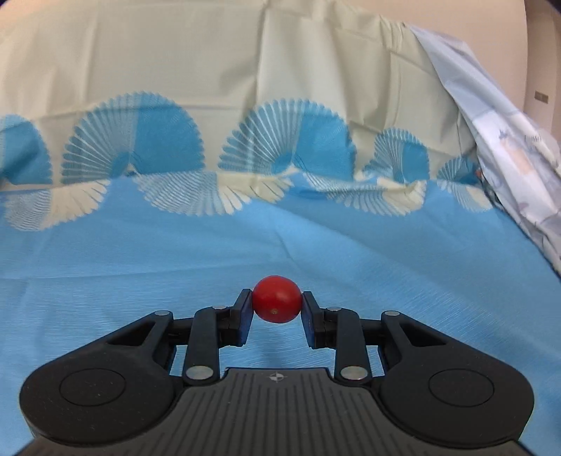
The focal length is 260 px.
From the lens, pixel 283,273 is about 27 centimeters away.
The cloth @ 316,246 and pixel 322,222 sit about 7 centimeters from each other.
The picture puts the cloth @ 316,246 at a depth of 30 centimeters.
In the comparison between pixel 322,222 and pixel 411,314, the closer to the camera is pixel 411,314.
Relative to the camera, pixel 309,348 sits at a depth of 19 centimeters.
